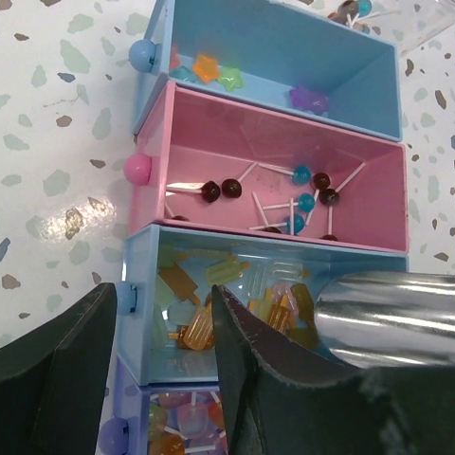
Q: Should the end effector go left or right so it's aligned with the light blue box at 283,46?
A: right
Q: Distance the end effector must still advance to draw level with the light blue box at 283,46?
A: 7.6in
